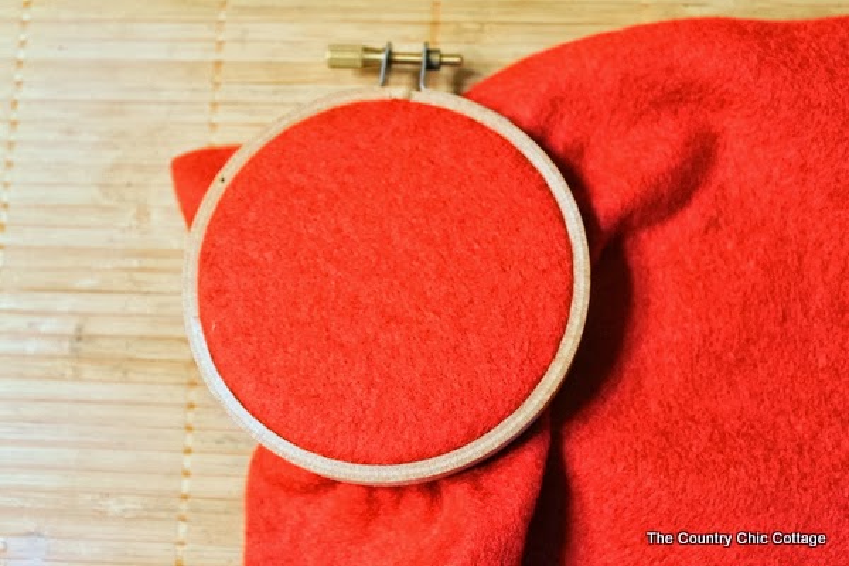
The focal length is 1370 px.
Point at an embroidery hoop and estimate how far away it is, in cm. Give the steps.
Location: (480, 442)
Edges: (225, 408), (569, 191)
Span in the image = sqrt((569 - 225)^2 + (408 - 191)^2) = 407 px
Physical span ≈ 9.9 cm
Distance from the camera = focal length * physical span / span in the image = 1370 * 9.9 / 407 = 33.3 cm
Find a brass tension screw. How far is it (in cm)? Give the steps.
Location: (378, 55)
Edges: (327, 55), (461, 60)
Span in the image = sqrt((461 - 327)^2 + (60 - 55)^2) = 134 px
Physical span ≈ 3.8 cm
Distance from the camera = focal length * physical span / span in the image = 1370 * 3.8 / 134 = 38.9 cm
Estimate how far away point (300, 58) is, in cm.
40.1
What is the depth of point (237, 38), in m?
0.403
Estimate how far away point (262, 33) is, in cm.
40.3
